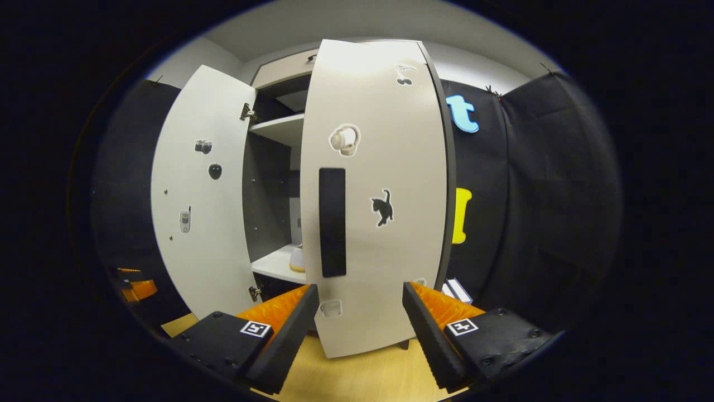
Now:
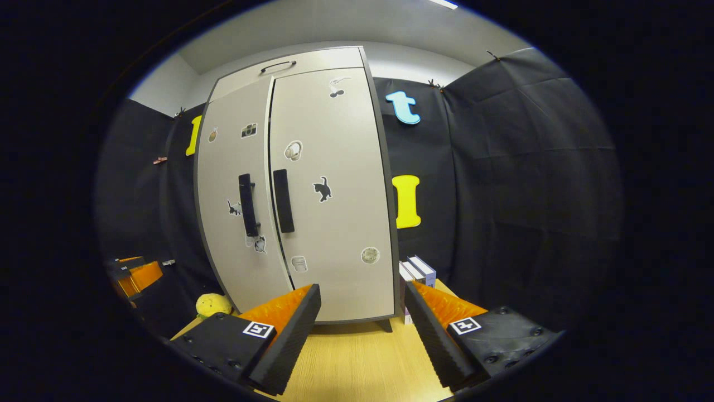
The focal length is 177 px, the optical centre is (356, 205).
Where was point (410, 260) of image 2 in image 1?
[449, 282]
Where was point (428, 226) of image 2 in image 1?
[474, 245]
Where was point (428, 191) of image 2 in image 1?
[478, 207]
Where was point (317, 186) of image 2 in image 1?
[376, 203]
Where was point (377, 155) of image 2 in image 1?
[449, 171]
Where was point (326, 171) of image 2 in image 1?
[388, 183]
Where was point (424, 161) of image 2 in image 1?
[478, 174]
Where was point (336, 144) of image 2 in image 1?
[402, 151]
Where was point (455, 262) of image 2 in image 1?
[487, 285]
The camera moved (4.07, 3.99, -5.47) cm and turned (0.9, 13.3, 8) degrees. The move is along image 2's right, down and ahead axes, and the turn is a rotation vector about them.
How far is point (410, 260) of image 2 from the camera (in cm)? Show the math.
Same point in image 1: (449, 282)
Lens distortion: too large to triangulate
Estimated depth ≈ 57.5 cm
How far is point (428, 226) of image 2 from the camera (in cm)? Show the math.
Same point in image 1: (474, 245)
Lens distortion: too large to triangulate
Estimated depth ≈ 91.2 cm
